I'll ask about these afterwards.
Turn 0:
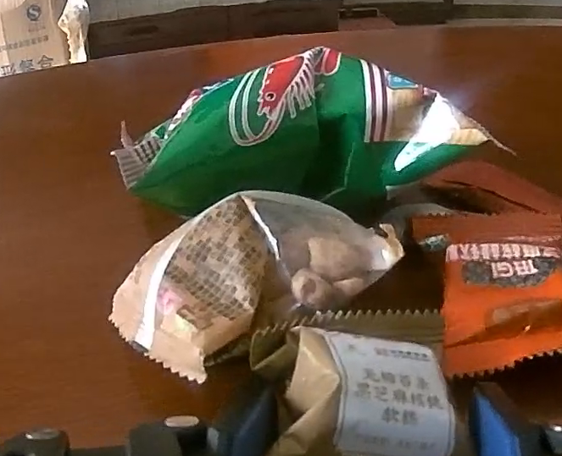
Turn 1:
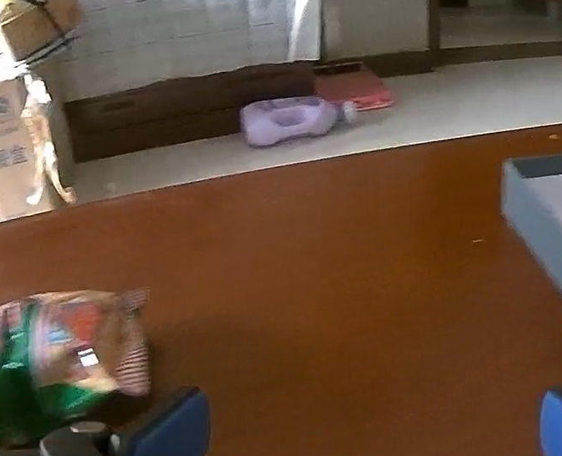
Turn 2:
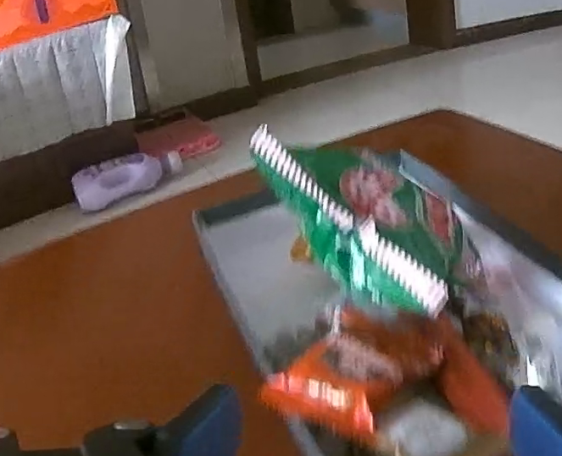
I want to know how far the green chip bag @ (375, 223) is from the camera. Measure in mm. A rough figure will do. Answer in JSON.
{"answer_mm": 284}
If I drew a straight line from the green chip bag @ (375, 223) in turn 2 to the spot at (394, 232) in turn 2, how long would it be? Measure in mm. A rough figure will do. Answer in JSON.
{"answer_mm": 10}
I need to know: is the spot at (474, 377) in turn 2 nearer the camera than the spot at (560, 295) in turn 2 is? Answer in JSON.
{"answer": true}
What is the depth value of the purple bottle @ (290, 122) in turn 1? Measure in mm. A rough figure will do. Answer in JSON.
{"answer_mm": 1709}
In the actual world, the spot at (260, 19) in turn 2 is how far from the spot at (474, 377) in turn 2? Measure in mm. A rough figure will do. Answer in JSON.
{"answer_mm": 3579}
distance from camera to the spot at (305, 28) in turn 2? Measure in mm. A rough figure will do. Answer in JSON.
{"answer_mm": 3713}
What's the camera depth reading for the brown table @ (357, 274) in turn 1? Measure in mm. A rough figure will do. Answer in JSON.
{"answer_mm": 382}
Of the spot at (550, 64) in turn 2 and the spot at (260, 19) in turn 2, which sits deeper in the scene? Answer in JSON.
{"answer": "spot at (260, 19) in turn 2"}
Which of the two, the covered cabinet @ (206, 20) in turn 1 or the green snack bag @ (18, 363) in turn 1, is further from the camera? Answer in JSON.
{"answer": "covered cabinet"}
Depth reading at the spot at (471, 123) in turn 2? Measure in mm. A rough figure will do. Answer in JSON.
{"answer_mm": 619}
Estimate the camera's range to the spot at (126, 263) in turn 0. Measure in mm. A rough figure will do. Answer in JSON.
{"answer_mm": 242}
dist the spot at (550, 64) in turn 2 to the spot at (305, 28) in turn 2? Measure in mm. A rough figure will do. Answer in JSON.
{"answer_mm": 1743}
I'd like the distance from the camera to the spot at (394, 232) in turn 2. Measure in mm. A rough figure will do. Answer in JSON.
{"answer_mm": 282}
